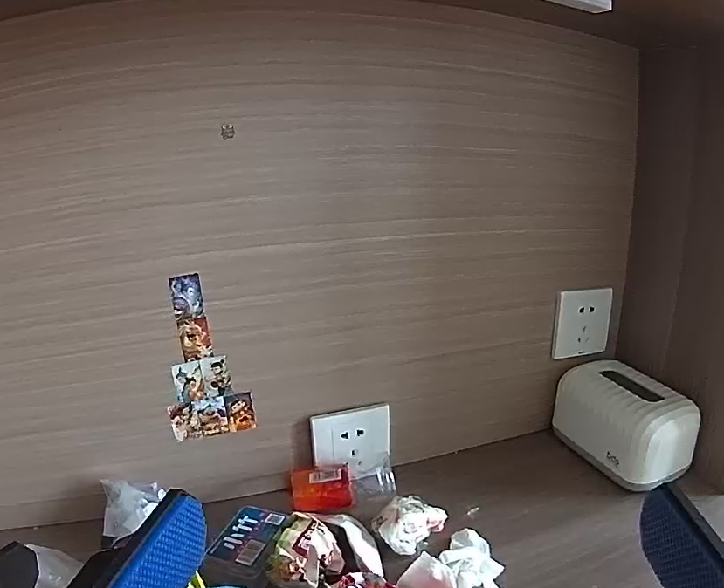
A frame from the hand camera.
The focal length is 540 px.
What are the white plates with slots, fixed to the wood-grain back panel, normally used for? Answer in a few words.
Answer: Plugging in electrical devices
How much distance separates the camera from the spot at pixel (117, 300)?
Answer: 45 centimetres
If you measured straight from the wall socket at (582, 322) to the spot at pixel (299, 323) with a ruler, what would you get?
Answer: 35 centimetres
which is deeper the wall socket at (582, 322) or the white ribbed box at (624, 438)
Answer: the wall socket
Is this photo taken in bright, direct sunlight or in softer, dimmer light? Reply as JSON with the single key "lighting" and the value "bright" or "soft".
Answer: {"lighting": "soft"}
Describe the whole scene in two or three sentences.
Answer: A wood-grain desk or shelf nook has a cluster of small colourful cartoon pictures stuck to its back panel, along with two white power outlets. Crumpled tissues, wrappers and plastic packaging are heaped at the front, while a cream ribbed box with a dark slot in its top sits in the right corner. Two blue-padded gripper fingers reach in from the lower edges of the view.
